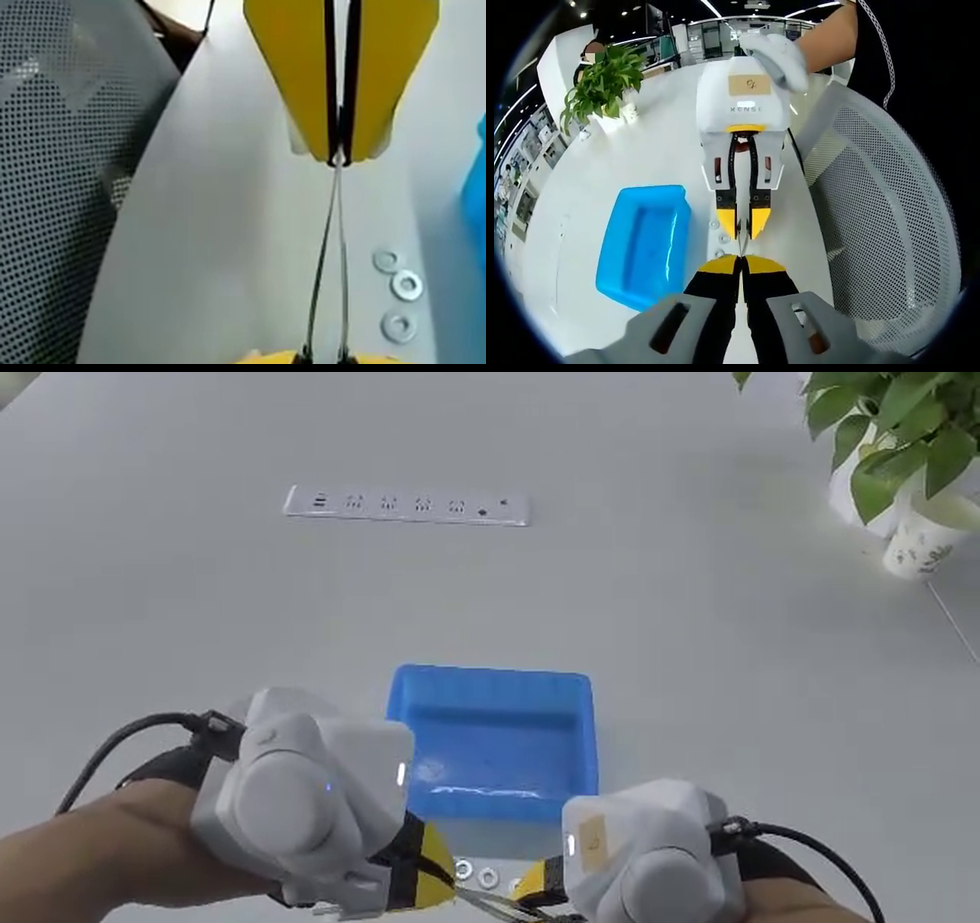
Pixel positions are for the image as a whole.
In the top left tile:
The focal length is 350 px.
Prompt: At what distance from the camera does the spot at pixel (303,121) appear? Measure in meters.
Response: 0.088 metres

Prompt: In the actual world, the spot at pixel (94,121) is how far from the spot at pixel (245,170)? Measure in meters.
Response: 0.109 metres

Prompt: In terms of distance from the camera, does the spot at pixel (50,166) exceed the spot at pixel (94,121)? True or false?
Response: false

